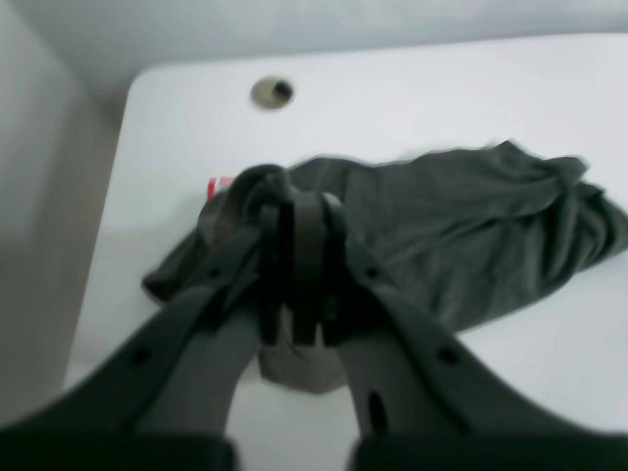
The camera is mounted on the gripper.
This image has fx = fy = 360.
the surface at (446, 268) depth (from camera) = 39 cm
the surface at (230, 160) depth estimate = 48 cm
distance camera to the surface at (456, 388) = 6 cm
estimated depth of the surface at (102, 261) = 43 cm
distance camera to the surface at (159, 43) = 56 cm
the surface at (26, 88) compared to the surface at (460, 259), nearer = the surface at (460, 259)
